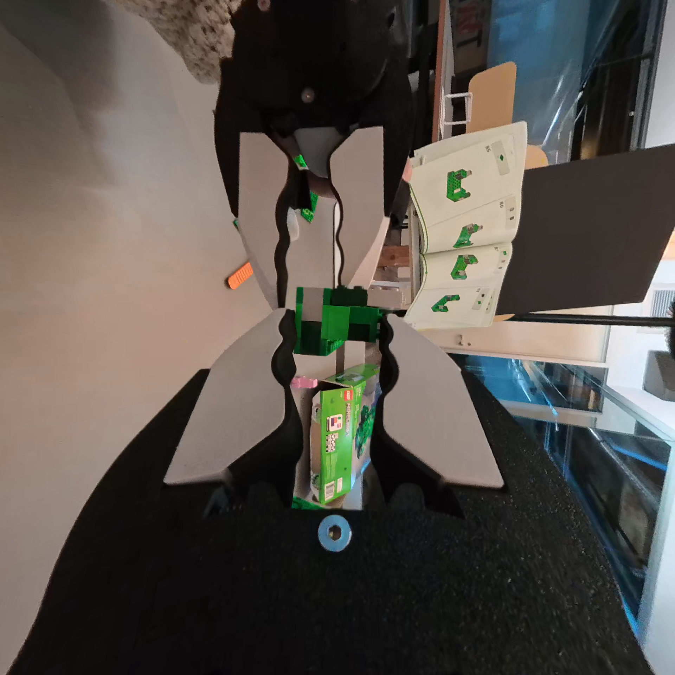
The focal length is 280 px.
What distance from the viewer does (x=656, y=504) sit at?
2857 mm

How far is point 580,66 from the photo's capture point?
3235 millimetres

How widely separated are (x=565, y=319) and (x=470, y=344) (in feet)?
7.974

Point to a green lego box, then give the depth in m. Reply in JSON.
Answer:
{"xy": [339, 431], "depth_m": 0.544}

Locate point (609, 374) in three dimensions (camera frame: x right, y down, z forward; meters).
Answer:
(3.010, 0.415, 3.139)

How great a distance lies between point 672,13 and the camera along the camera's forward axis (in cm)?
265.3

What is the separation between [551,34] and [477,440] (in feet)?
17.674

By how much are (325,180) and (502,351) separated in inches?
158.02

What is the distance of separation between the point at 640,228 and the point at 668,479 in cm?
275.0

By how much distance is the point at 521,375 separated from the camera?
3.983m

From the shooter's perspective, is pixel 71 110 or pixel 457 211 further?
pixel 457 211

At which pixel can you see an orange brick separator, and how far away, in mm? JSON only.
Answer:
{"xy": [239, 275], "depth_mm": 361}

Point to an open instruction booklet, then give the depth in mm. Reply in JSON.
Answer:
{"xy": [467, 226], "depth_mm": 500}

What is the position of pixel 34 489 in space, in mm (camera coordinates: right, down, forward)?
(-219, 110, 205)

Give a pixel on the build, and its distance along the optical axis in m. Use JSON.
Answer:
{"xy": [339, 321], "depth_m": 0.131}

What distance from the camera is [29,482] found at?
0.202 meters

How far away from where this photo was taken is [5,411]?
189mm

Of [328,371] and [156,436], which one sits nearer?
[156,436]

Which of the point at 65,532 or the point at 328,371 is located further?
the point at 328,371

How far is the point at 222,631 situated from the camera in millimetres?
39

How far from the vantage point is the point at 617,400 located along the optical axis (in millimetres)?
2892
